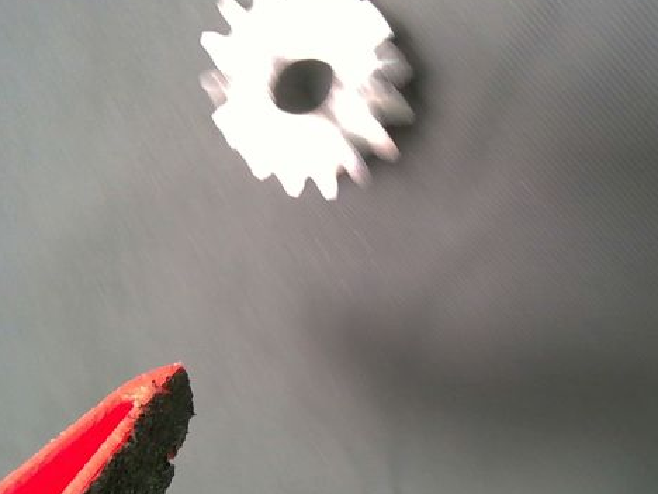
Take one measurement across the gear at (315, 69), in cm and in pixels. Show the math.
Actual size ≈ 4.2 cm
Opposite edges: (225, 136), (384, 20)
Size in pixels = sqrt((384 - 225)^2 + (136 - 20)^2) = 197 px
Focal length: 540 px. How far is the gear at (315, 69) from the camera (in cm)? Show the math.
Distance = focal length * actual size / size in pixels = 540 * 4.2 / 197 = 11.5 cm
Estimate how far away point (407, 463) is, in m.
0.164
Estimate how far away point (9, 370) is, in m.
0.172
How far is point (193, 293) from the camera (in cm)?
15.4
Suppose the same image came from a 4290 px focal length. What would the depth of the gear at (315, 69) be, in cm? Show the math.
Distance = focal length * actual size / size in pixels = 4290 * 4.2 / 197 = 91.5 cm
